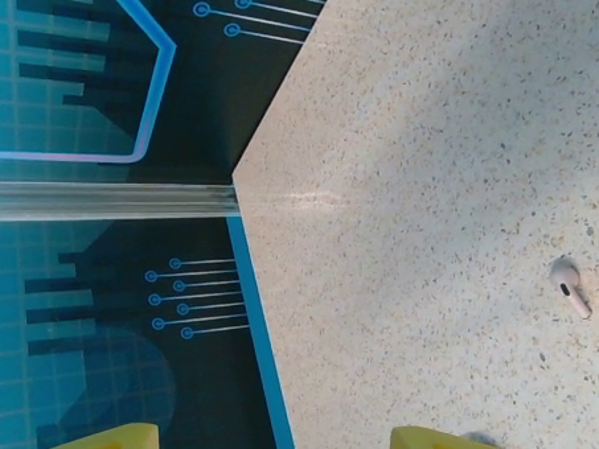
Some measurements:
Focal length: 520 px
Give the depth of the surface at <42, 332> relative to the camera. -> Looks like 65.2 cm.
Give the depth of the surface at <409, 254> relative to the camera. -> Looks like 44.6 cm.
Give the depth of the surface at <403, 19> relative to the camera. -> Looks like 45.1 cm.
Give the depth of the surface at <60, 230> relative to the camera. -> Looks like 72.8 cm.
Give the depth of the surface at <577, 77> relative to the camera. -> Looks like 31.5 cm.
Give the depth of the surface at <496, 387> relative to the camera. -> Looks like 36.3 cm.
